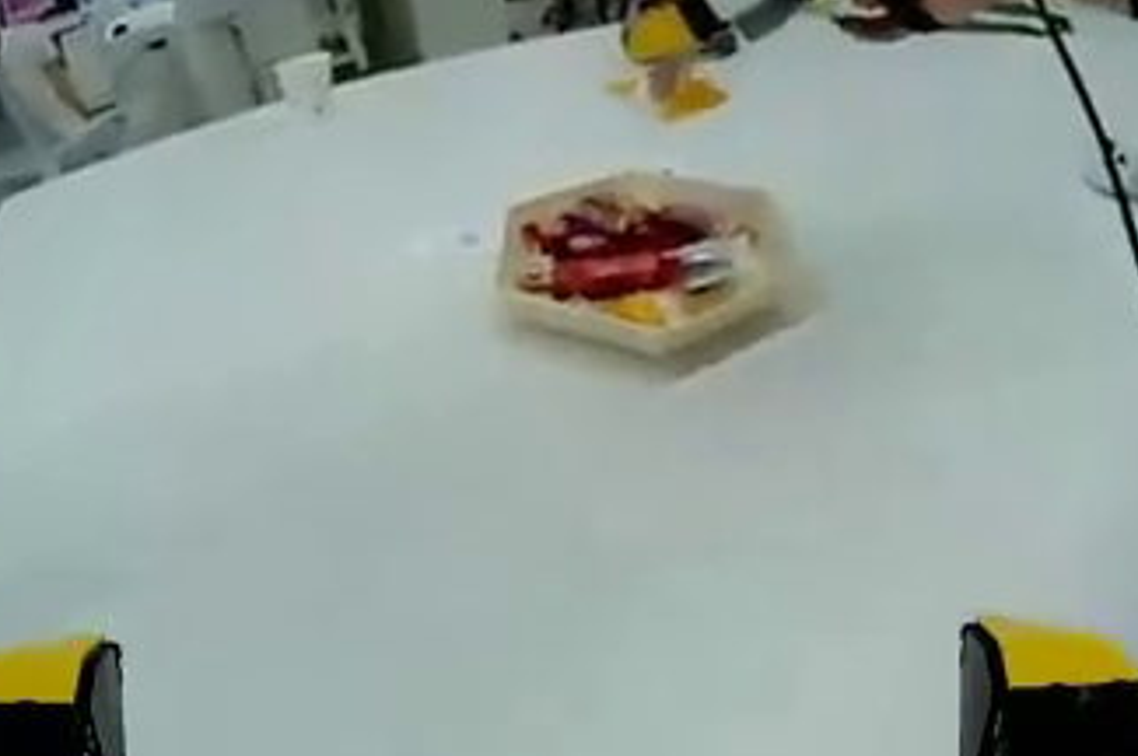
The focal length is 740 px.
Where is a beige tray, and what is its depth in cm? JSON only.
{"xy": [761, 292], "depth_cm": 43.4}
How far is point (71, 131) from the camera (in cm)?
183.8
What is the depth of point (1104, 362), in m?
0.366
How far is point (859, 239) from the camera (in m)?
0.523
